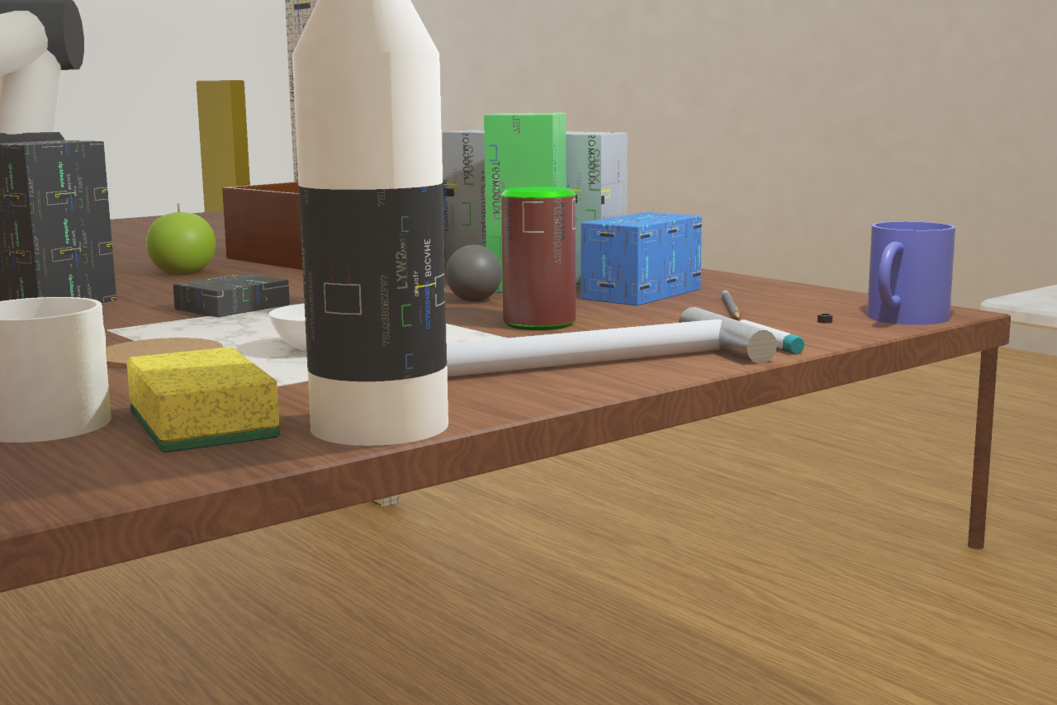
<question>What distance separates the can near [538, 257] from pixel [43, 106] (feet)? Roughly is fine.</question>
<answer>2 feet</answer>
<question>Which of these is closer to the viewer: the can near [538, 257] or the mug near [52, 369]?</question>
<answer>the mug</answer>
<question>What's the depth to the box near [231, 295] (feet)? Roughly is fine.</question>
<answer>4 feet</answer>
<question>depth from camera for pixel [43, 106]
Use feet. Roughly is fine.</question>
<answer>5 feet</answer>
